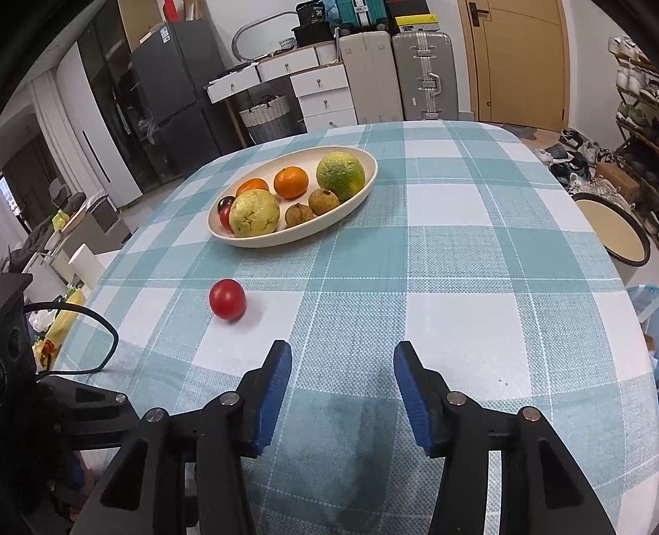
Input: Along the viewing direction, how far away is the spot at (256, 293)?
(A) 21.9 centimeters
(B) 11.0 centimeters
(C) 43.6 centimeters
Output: A
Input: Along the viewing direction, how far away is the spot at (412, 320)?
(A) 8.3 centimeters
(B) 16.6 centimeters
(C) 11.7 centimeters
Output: B
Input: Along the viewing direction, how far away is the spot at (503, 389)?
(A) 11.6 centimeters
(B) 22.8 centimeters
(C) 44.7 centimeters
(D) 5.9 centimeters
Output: A
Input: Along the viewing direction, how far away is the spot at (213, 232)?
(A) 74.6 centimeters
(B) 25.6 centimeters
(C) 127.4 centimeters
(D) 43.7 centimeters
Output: B
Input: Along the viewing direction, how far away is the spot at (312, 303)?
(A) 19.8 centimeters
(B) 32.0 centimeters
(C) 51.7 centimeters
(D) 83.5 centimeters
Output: A
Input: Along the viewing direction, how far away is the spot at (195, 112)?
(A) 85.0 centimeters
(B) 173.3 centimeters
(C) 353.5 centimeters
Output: B
